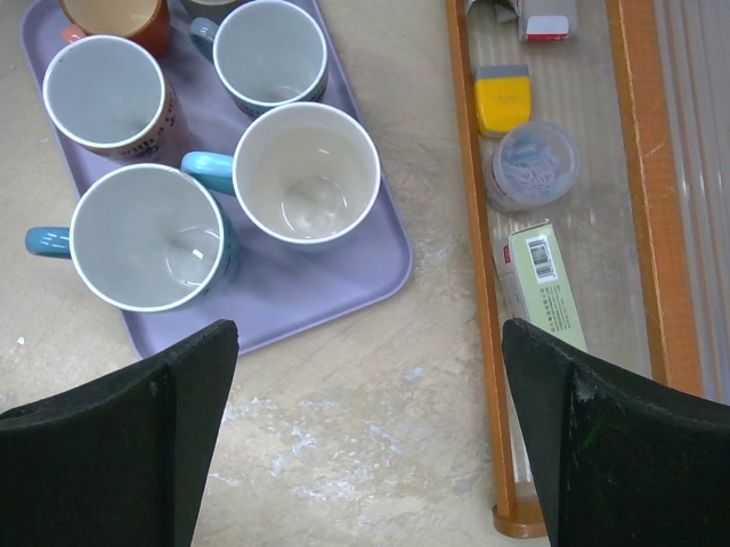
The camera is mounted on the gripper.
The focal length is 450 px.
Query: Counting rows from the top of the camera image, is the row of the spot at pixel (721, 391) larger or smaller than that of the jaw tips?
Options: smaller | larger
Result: larger
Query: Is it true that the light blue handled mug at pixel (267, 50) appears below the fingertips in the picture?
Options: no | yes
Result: no
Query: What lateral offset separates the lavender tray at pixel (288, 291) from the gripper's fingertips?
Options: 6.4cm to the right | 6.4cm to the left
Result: 6.4cm to the left
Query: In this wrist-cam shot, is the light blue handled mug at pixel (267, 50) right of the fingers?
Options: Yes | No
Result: No
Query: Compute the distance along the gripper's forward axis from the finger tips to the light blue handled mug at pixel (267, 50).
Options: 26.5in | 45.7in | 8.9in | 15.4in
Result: 8.9in
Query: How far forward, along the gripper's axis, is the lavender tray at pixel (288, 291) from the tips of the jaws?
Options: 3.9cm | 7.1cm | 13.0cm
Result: 13.0cm
